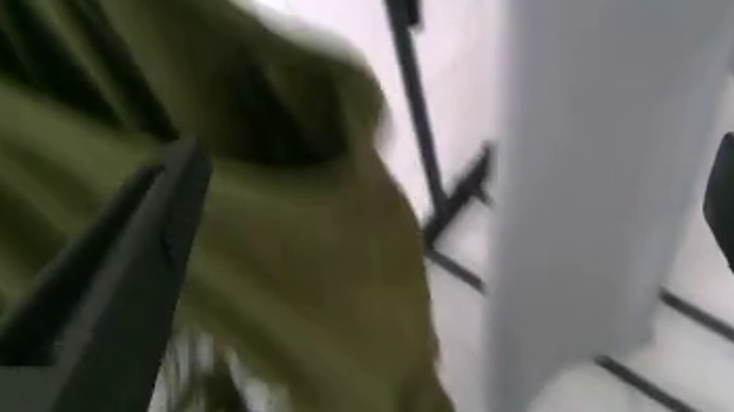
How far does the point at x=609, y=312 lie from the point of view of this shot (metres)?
About 0.686 m
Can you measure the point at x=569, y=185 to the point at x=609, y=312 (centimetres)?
About 23.1 cm
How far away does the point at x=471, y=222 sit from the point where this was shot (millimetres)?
About 1192 mm
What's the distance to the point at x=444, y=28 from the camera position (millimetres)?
About 1473 mm
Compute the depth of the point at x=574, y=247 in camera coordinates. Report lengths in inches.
About 22.7 in
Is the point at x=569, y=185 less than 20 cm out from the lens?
No
